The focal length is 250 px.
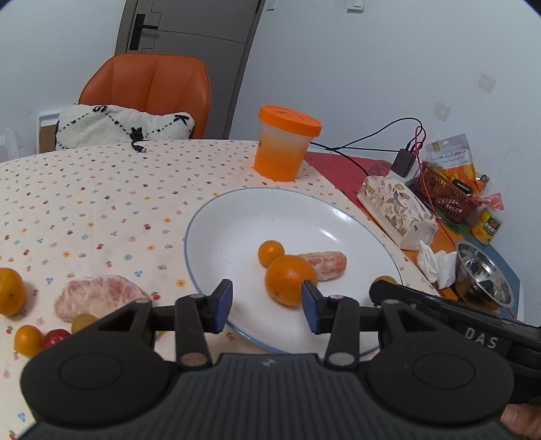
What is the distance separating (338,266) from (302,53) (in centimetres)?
123.7

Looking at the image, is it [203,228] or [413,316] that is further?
[203,228]

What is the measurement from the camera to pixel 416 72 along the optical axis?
64.4cm

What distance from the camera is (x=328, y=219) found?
292 mm

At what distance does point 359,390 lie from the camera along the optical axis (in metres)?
0.05

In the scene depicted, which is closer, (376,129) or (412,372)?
(412,372)

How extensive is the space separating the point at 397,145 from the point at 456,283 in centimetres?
65.2

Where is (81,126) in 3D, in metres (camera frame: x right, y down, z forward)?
(-0.555, -0.295, 0.549)

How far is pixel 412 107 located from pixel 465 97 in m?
0.21

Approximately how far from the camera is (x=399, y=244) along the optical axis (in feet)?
1.09

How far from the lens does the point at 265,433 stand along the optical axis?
0.04 meters

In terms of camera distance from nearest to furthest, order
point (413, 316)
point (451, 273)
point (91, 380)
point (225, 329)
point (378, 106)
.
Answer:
point (91, 380) → point (413, 316) → point (225, 329) → point (451, 273) → point (378, 106)

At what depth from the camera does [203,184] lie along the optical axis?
1.089ft

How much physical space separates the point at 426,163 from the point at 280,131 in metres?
0.53

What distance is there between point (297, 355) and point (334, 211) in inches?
9.74

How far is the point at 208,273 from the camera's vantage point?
190 millimetres

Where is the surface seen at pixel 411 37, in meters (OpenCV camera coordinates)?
(0.515, -0.684, 0.604)

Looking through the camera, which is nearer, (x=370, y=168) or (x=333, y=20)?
(x=370, y=168)

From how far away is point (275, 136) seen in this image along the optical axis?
1.186 feet

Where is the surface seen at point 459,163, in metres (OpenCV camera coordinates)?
(0.550, -0.182, 0.557)

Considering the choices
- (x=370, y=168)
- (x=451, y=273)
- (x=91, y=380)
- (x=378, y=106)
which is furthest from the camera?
(x=378, y=106)

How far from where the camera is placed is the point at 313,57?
1.01 meters

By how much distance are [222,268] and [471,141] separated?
80.4cm
